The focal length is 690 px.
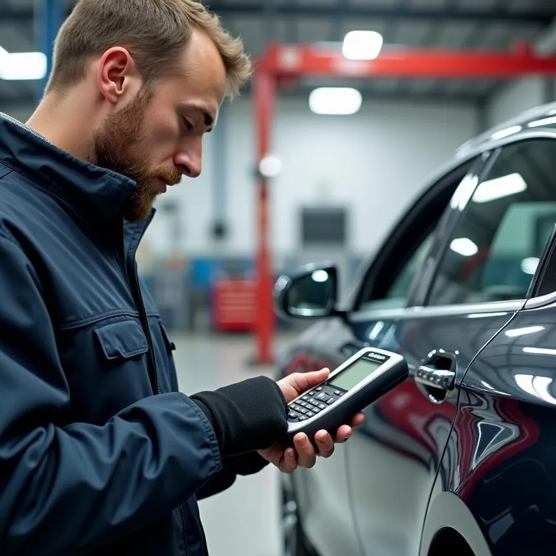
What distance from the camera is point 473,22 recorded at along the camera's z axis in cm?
1033

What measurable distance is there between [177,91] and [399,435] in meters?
0.80

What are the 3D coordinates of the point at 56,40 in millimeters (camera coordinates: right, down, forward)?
(-368, -394, 1151)

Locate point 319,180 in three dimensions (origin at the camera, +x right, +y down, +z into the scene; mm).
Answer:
(844, -1992, 14045)

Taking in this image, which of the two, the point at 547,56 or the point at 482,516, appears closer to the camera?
the point at 482,516

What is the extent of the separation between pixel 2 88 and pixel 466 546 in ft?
45.0

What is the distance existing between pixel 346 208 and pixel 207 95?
12.9 metres

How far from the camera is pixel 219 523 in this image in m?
3.26

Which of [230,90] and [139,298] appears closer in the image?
[139,298]

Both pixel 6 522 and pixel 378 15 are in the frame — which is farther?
pixel 378 15

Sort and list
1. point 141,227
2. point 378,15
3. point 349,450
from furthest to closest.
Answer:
point 378,15
point 349,450
point 141,227

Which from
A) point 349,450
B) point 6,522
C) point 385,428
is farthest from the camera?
point 349,450

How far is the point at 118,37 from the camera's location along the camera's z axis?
1.04 metres

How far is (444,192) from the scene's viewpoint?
1928 millimetres

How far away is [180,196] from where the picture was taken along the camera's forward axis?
13.9 meters

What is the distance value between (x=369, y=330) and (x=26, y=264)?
1.14 meters

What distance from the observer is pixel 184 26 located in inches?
42.4

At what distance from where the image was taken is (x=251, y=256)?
44.8 feet

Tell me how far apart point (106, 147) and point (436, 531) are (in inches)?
33.1

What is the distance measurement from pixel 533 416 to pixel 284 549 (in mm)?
2038

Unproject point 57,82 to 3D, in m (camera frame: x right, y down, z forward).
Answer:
(-0.34, -0.30, 1.08)

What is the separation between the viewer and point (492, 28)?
10.6m

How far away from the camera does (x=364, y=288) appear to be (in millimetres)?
2185
